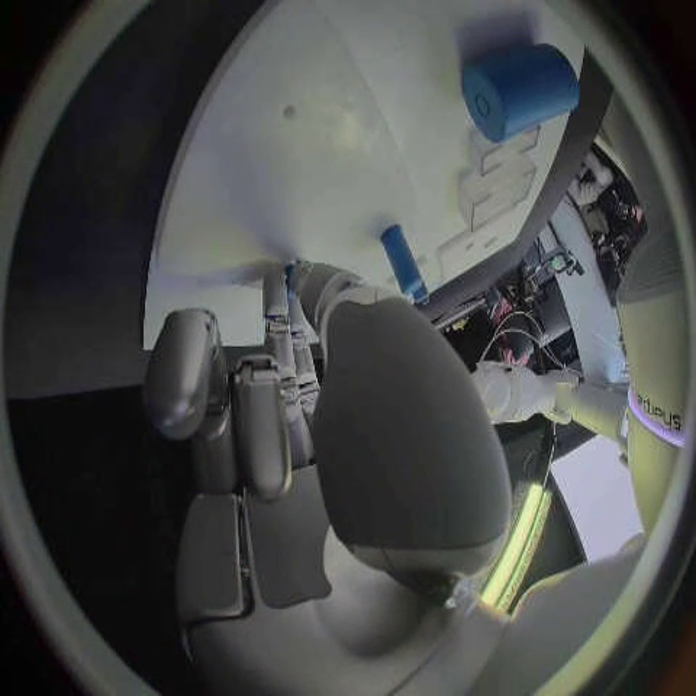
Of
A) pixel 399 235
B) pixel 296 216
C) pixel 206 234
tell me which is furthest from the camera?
pixel 399 235

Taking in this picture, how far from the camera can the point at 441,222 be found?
0.510ft

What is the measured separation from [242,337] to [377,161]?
0.192 metres

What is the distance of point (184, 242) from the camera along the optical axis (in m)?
0.073

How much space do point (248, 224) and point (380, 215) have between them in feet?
0.283

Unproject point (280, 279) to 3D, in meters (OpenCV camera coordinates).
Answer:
(-0.042, -0.037, 0.125)

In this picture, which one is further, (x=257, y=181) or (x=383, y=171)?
(x=383, y=171)

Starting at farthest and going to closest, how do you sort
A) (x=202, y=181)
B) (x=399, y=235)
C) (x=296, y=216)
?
(x=399, y=235) → (x=296, y=216) → (x=202, y=181)

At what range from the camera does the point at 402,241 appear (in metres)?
0.122

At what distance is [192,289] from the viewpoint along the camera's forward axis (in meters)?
0.103

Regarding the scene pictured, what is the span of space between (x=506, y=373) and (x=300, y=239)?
0.450 metres

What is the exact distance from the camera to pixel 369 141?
0.073 meters

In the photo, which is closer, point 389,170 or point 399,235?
point 389,170

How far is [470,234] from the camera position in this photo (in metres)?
0.180

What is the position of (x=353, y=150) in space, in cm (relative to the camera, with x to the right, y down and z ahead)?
(0.5, -7.5, 7.5)

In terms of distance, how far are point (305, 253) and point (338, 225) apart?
0.027 meters

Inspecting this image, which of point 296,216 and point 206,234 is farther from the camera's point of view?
point 296,216

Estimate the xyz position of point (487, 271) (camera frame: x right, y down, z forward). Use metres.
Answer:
(0.354, -0.147, 0.385)

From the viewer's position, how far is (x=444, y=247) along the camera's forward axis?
19.6cm

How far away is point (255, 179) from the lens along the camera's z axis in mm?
69

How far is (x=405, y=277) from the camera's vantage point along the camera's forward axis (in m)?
0.119

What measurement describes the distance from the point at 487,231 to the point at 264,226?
0.248 meters

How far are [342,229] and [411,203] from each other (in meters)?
0.054
